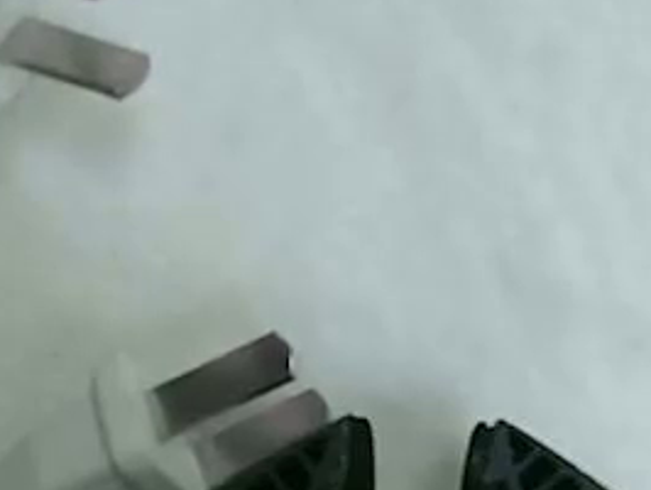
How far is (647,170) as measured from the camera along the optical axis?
0.486ft

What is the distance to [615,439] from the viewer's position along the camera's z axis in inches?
5.89

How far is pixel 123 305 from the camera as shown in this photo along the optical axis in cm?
15.5

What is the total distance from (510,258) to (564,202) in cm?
1.1

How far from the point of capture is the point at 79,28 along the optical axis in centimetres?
15.2

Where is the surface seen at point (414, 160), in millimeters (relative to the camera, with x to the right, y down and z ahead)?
(12, -11, 151)

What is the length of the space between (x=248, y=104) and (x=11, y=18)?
31mm

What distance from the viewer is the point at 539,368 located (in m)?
0.150

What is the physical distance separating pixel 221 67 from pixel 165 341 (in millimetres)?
38

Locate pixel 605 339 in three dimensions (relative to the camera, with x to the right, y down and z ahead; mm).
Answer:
(39, 13, 149)

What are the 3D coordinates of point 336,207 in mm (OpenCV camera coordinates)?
(2, -5, 152)

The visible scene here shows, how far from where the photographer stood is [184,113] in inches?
6.01

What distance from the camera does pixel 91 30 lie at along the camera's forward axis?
0.501ft

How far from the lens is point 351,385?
0.497 ft

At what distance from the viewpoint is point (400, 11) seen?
15.0 cm
